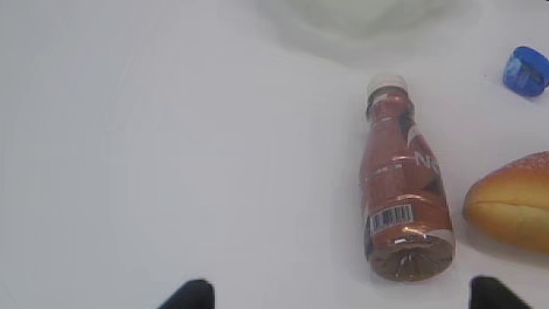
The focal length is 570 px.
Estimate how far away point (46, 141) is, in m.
0.459
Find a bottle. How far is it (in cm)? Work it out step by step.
Position in the image: (403, 198)
Opposite edges: (359, 184), (442, 178)
Apparent size = √((442 - 359)² + (184 - 178)²) = 83 px
Actual size ≈ 5.5 cm
Depth = focal length × actual size / apparent size = 570 × 5.5 / 83 = 37.8 cm
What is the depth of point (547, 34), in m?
0.542
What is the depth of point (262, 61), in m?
0.517
